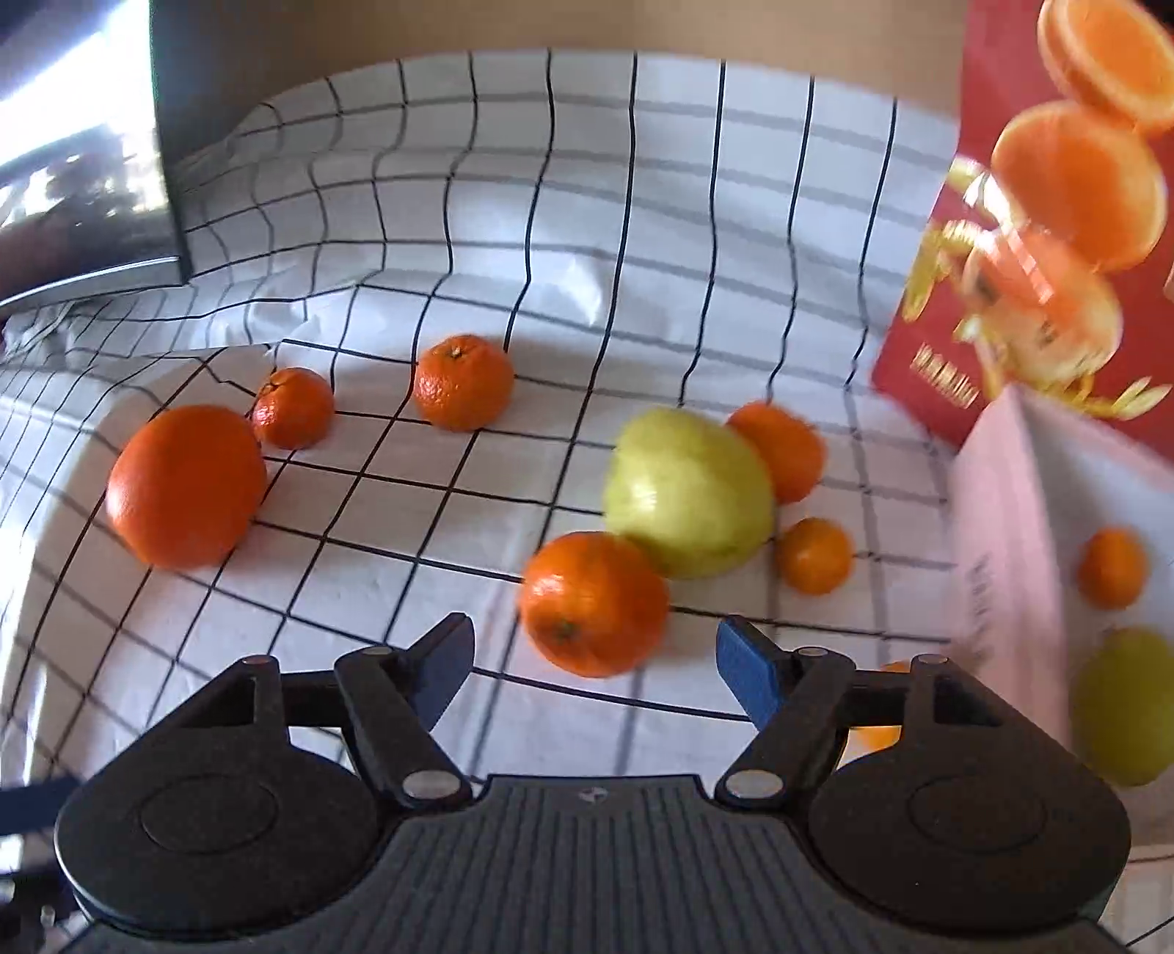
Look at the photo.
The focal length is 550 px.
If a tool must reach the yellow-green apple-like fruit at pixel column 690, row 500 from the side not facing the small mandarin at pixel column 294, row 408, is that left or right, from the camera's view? right
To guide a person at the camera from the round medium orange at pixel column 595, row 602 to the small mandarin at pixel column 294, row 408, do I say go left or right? left
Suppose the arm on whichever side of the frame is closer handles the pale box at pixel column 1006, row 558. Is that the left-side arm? no
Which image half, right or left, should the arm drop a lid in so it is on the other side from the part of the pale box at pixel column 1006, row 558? left
